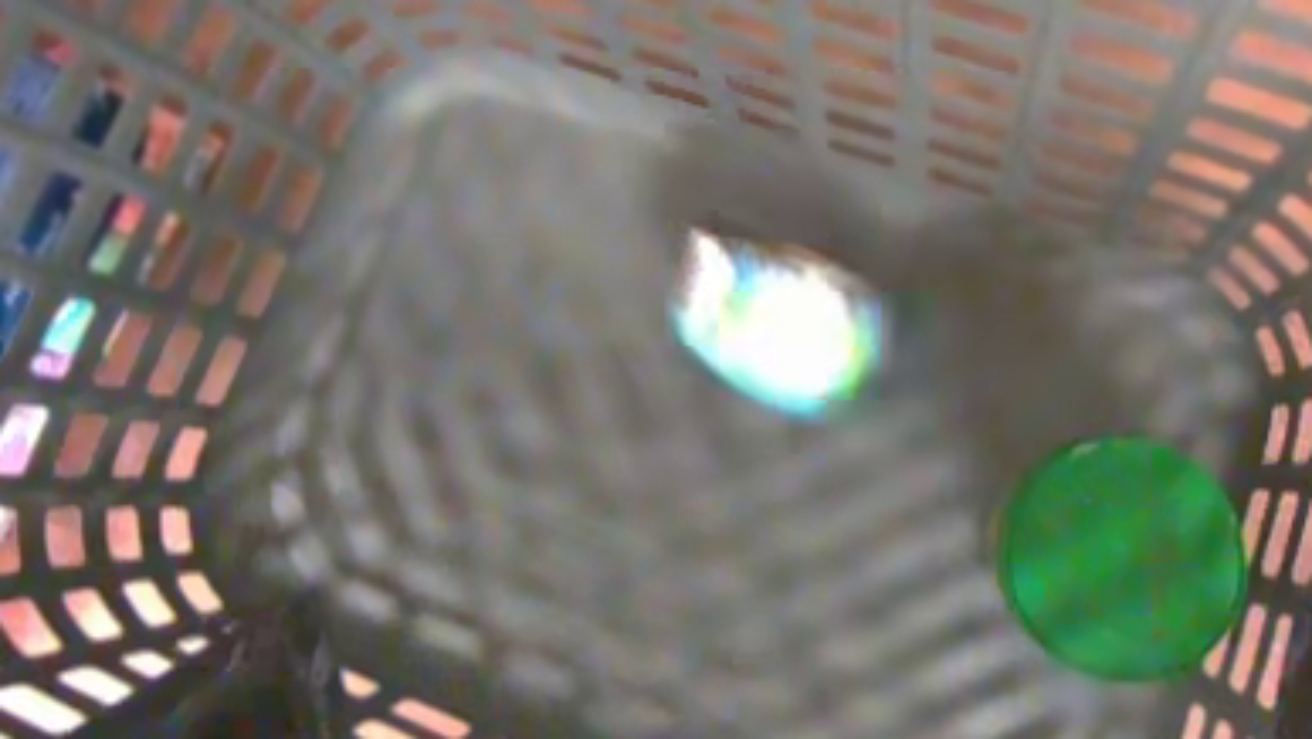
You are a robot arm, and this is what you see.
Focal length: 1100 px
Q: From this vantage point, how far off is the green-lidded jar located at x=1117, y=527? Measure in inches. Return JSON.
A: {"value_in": 12.4}
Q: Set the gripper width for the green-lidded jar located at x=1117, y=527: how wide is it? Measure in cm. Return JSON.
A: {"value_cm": 6.9}
